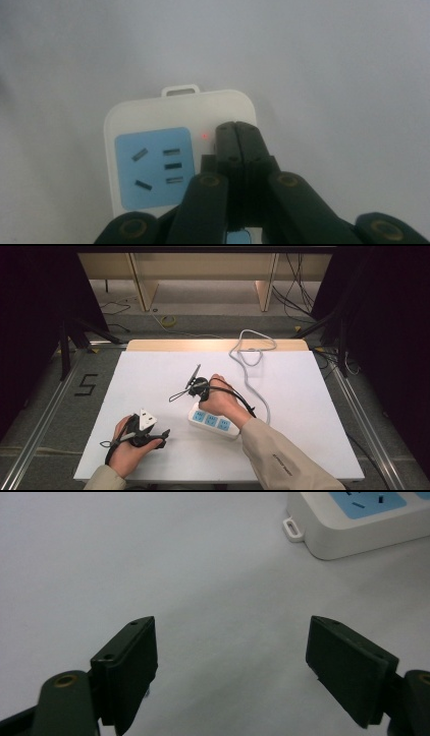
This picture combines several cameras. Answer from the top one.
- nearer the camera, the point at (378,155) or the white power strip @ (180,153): the white power strip @ (180,153)
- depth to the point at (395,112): 0.146m
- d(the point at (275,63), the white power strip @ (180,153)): 0.079m
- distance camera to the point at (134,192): 0.107m
